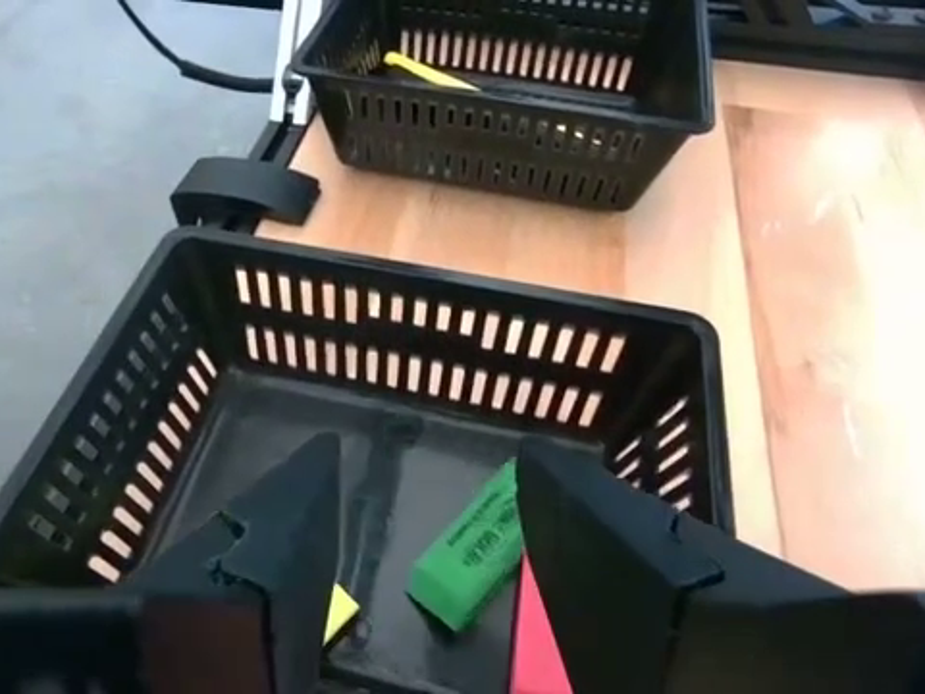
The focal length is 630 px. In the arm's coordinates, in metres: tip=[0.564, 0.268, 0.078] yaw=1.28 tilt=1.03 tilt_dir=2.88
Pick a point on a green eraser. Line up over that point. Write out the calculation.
Green eraser: pixel (463, 546)
Going straight down, the gripper lands at: (424, 593)
Error right in the image: about 0.011 m
Error up in the image: about 0.012 m
Image right, in the arm's axes = (cos(yaw), sin(yaw)) = (cos(1.28), sin(1.28)) = (0.287, 0.958)
Image up, in the arm's axes = (-sin(yaw), cos(yaw)) = (-0.958, 0.287)
Move = error right * image right + error up * image up = 0.011 * (0.287, 0.958) + 0.012 * (-0.958, 0.287) = (-0.008, 0.014) m
Target = tip + move = (0.564, 0.268) + (-0.008, 0.014) = (0.556, 0.282) m
Length of the move = sqrt((-0.008)^2 + 0.014^2) = 0.016 m
Lined up already (within 0.02 m)? 0.016 < 0.02, so yes
